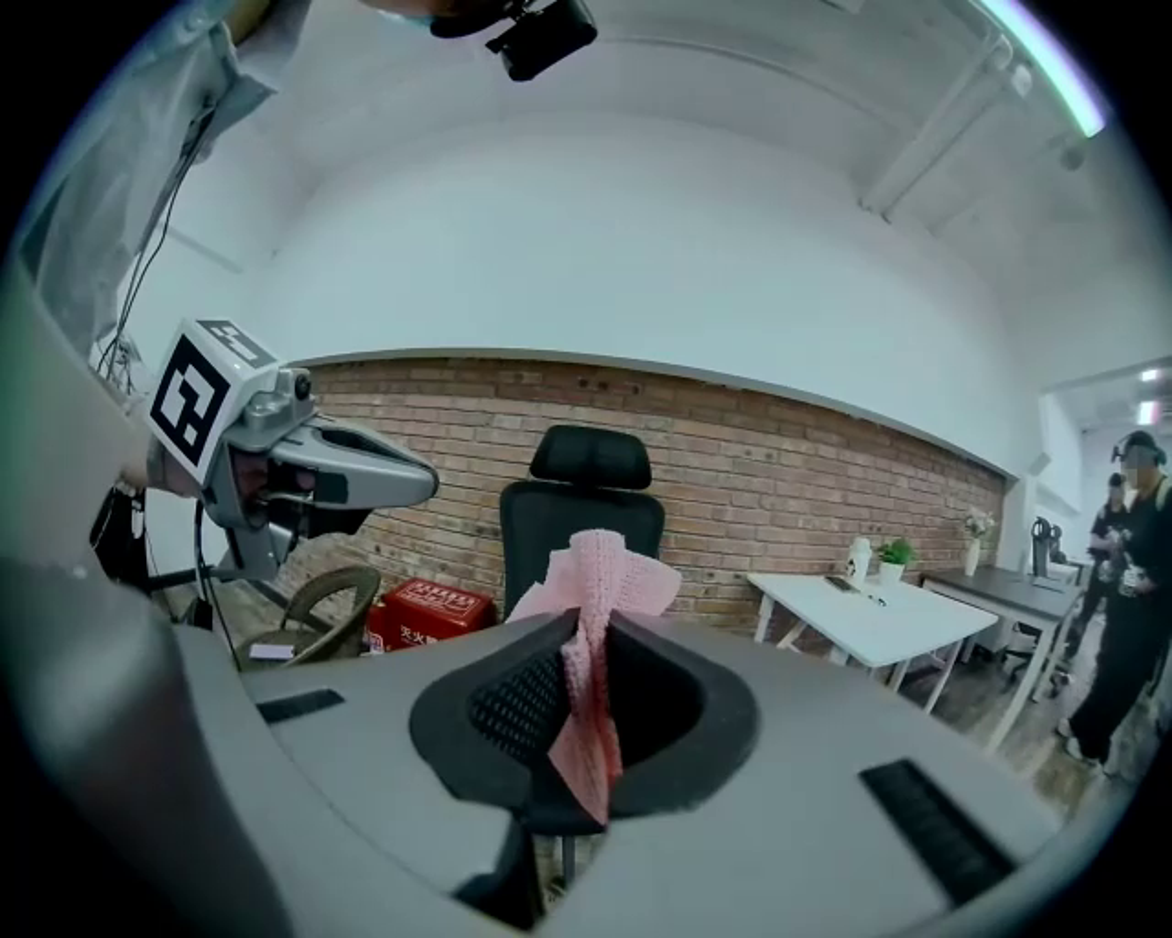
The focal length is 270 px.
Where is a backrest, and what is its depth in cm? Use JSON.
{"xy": [579, 468], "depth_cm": 86.5}
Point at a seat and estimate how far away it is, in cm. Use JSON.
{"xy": [359, 581], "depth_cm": 69.8}
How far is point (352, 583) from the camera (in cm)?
70.5
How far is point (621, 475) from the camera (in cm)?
88.2
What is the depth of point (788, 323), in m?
0.90
